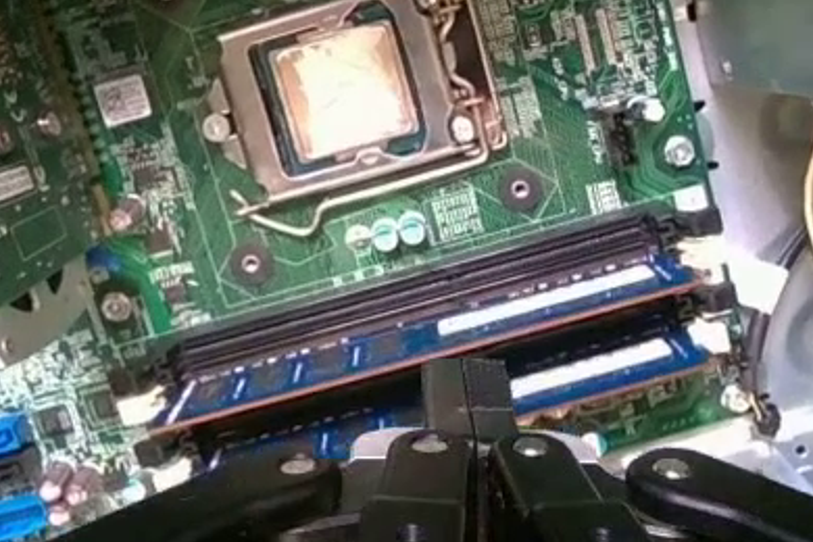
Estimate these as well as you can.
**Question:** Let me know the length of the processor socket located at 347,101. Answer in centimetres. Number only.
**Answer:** 7.2

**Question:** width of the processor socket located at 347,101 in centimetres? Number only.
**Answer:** 5.1

